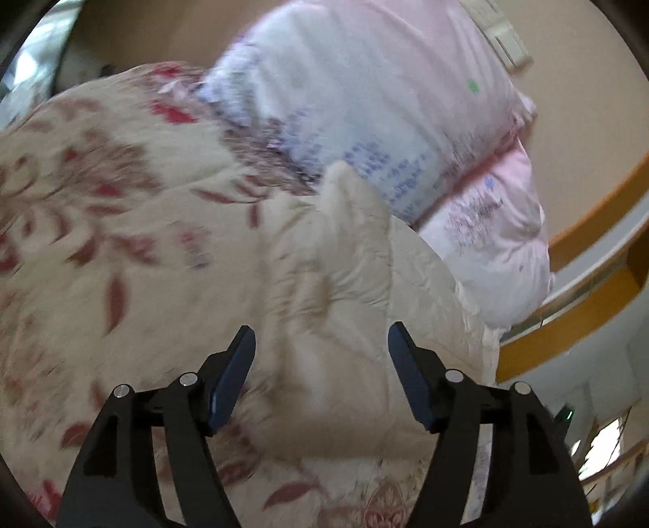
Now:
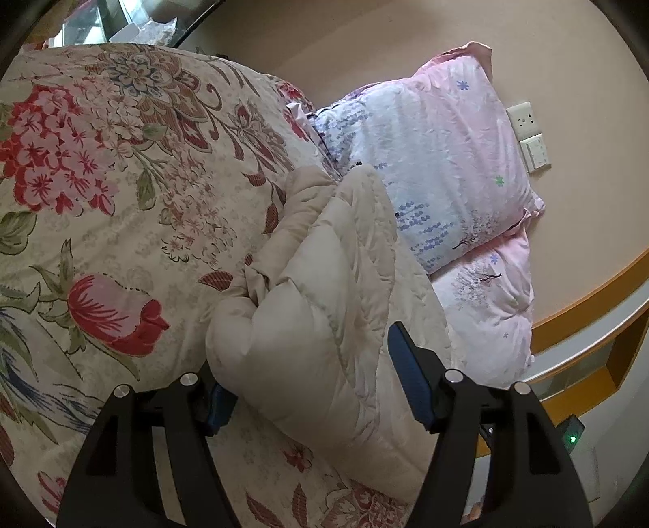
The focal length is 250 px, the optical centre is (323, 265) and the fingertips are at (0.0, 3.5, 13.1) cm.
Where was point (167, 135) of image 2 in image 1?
out of view
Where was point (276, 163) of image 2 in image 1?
[125, 195]
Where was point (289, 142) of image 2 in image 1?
[154, 145]
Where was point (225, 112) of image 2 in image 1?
[42, 177]
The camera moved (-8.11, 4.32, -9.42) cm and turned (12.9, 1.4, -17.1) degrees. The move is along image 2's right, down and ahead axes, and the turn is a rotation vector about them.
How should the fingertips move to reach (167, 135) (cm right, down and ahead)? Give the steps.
In image 1: out of view, so can't triangulate
Depth: about 11.4 cm
Right of the camera: about -9.4 cm
Down from the camera: about -7.8 cm
From the fingertips = (right, down, depth) - fingertips = (-9.4, -7.8, 11.4) - (0.0, 3.5, 13.1) = (-9.4, -11.3, -1.7) cm
Is that point where the fingertips would close? no
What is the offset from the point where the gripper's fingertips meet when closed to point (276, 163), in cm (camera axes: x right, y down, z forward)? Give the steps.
In image 1: (125, 195)
Lens distortion: too large to triangulate
Depth: about 23.0 cm
Right of the camera: about -4.7 cm
Down from the camera: about -10.0 cm
From the fingertips = (right, down, depth) - fingertips = (-4.7, -10.0, 23.0) - (0.0, 3.5, 13.1) = (-4.7, -13.5, 9.9) cm
Is that point where the fingertips would close? no
